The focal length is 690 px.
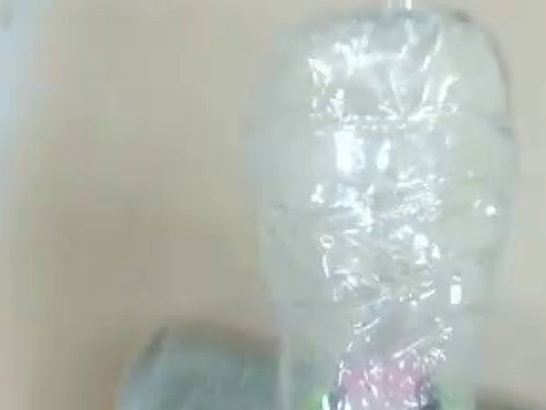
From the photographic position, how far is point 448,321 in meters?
0.11

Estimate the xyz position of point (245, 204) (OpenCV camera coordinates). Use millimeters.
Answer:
(-14, -1, 356)

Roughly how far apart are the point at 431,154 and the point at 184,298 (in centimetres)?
27.0

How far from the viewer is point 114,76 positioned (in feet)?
1.13

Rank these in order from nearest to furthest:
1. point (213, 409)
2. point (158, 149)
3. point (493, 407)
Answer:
1. point (213, 409)
2. point (158, 149)
3. point (493, 407)

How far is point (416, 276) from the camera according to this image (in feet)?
0.35

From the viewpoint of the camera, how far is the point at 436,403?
108 millimetres

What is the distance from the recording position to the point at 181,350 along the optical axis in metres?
0.35

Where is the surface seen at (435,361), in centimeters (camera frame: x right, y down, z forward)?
(2.6, 2.6, 10.8)

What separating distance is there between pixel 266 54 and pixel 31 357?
20.5cm

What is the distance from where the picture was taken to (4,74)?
1.13 meters

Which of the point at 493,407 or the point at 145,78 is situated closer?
the point at 145,78

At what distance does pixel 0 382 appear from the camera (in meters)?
0.36

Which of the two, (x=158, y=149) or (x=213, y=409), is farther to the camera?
(x=158, y=149)

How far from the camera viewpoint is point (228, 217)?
0.36 m

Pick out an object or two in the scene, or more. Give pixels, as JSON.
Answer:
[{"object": "clear bottle", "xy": [382, 276]}]

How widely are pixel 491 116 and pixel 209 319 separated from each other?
27.4 cm

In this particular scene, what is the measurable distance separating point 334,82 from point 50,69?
0.884 feet
